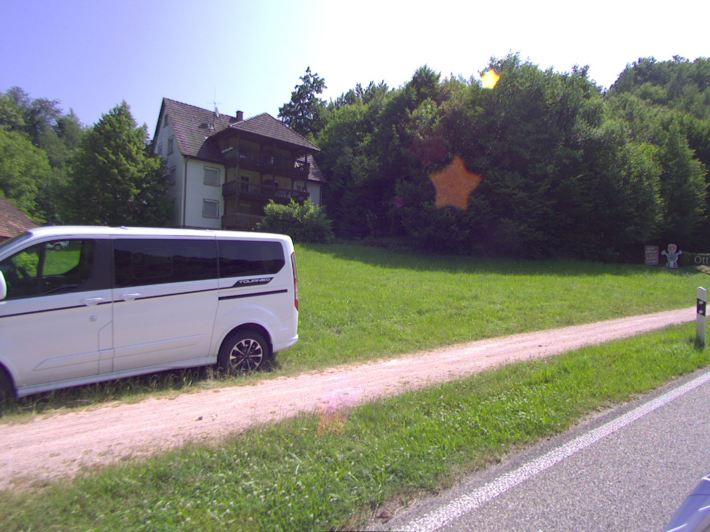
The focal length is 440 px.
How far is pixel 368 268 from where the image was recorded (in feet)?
76.4

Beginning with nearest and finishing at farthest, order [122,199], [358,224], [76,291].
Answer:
1. [76,291]
2. [122,199]
3. [358,224]

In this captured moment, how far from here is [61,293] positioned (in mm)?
4932

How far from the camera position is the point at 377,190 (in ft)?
139

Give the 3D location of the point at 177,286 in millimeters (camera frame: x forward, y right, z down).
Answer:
(5599, -2231, 250)

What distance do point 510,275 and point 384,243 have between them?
37.5ft

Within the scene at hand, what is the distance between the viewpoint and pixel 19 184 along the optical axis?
46.8 metres

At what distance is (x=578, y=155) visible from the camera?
30.7 m

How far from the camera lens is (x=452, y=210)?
30.7 m

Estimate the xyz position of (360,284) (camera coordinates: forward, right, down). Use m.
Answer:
(17.30, 0.25, 0.71)

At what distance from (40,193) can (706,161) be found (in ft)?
216

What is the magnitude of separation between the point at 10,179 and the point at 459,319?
53562mm

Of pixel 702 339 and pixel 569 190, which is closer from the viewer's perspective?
pixel 702 339

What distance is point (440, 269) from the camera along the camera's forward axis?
25.6 metres

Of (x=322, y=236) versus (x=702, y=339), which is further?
(x=322, y=236)

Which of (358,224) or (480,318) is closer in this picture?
(480,318)

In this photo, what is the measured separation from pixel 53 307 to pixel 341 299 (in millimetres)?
8452

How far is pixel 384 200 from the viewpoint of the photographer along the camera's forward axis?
41.8 meters

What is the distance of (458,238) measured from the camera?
1184 inches

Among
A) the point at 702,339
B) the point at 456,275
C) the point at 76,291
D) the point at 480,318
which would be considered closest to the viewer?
the point at 76,291

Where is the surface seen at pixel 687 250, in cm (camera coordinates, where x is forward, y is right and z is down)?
(3952, 3029, -139)

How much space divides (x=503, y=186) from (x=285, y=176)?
73.6 feet

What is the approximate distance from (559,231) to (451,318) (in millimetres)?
26241
